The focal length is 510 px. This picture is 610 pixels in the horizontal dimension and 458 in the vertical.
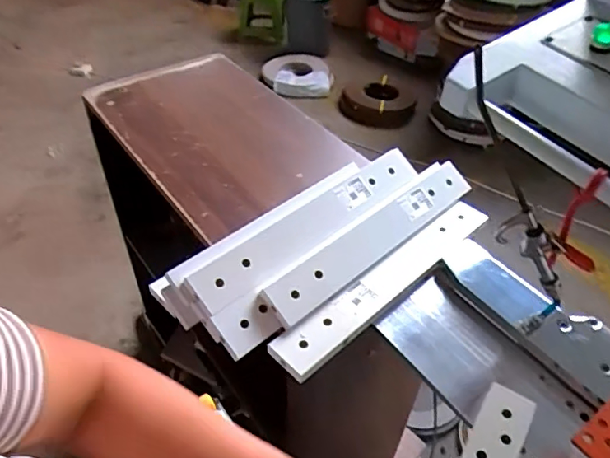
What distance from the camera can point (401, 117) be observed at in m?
2.586

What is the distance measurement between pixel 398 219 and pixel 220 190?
0.312 metres

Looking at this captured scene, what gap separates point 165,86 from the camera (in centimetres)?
117.3

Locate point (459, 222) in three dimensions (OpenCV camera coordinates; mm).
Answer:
(241, -10, 793)

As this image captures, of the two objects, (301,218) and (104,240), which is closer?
(301,218)

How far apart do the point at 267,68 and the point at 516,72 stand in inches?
88.15

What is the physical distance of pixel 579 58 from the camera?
0.606m

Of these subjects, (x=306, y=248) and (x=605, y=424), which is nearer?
(x=605, y=424)

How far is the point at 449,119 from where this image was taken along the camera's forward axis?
2403 millimetres

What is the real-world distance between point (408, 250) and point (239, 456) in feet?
1.396

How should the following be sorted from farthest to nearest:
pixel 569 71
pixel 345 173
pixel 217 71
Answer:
pixel 217 71 → pixel 345 173 → pixel 569 71

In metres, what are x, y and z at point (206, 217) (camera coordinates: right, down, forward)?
(-0.162, -0.020, 0.826)

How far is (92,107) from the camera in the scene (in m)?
1.111

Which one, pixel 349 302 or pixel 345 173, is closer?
pixel 349 302

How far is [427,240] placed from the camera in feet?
2.496

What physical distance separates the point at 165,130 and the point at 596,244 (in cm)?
168.1

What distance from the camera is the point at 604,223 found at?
6.448 ft

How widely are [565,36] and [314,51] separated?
7.694ft

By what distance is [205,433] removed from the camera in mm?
406

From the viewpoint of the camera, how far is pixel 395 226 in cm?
75.8

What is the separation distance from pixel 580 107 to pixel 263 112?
0.642m

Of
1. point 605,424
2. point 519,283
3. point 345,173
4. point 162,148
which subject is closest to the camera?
point 605,424

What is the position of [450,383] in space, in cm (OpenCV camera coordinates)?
(17.7, 18.8, 61.7)
